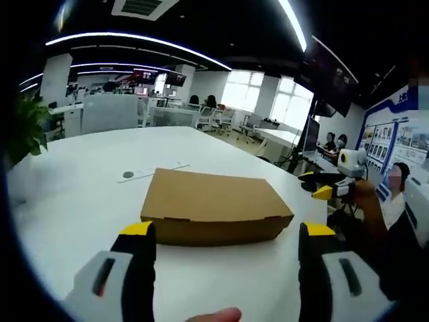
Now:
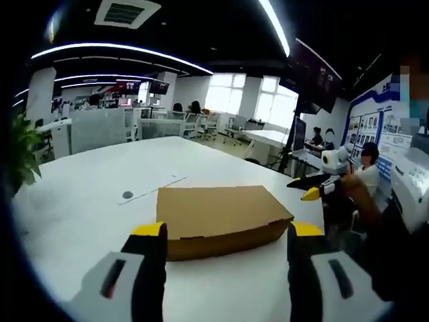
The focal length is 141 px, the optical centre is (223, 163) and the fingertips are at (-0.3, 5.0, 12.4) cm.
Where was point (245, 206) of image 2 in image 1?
[242, 197]
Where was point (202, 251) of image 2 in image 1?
[197, 238]
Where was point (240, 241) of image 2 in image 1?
[238, 233]
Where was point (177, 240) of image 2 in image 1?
[166, 219]
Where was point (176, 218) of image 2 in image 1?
[169, 199]
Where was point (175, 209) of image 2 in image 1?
[169, 190]
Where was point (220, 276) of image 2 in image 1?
[217, 267]
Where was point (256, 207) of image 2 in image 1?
[254, 200]
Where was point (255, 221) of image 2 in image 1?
[252, 214]
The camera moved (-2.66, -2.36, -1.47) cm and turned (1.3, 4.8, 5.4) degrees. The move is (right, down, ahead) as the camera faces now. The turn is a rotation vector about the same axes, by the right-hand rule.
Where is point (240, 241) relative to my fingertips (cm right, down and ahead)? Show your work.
In image 1: (238, 233)
Lens distortion: too large to triangulate
Estimated depth ≈ 26.1 cm
Right of the camera ≈ 3.5 cm
Down from the camera ≈ 16.1 cm
From the fingertips = (right, down, depth) - fingertips = (3.5, 16.1, 26.1) - (-0.3, 5.0, 12.4) = (3.8, 11.1, 13.7) cm
Between the fingers? no
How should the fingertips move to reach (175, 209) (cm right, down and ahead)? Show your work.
In image 1: (169, 190)
Lens distortion: small
Without the rotation = (169, 190) rotated by (-1.3, -4.8, -5.4) degrees = (158, 200)
Disparity in x = 158 - 175 = -17 px
Pixels from centre = 158 - 223 = -65 px
Depth = (focal length * move right - pixels from centre * move ahead) / disparity = (141 * (-2.66) - (-65) * (-1.47)) / (-17) = (-375.06 - 95.55) / (-17) = -470.61 / (-17) = 27.7 cm
Right of the camera ≈ -10.2 cm
Down from the camera ≈ 9.6 cm
From the fingertips = (right, down, depth) - fingertips = (-10.2, 9.6, 27.7) - (-0.3, 5.0, 12.4) = (-9.9, 4.6, 15.3) cm
Between the fingers? no
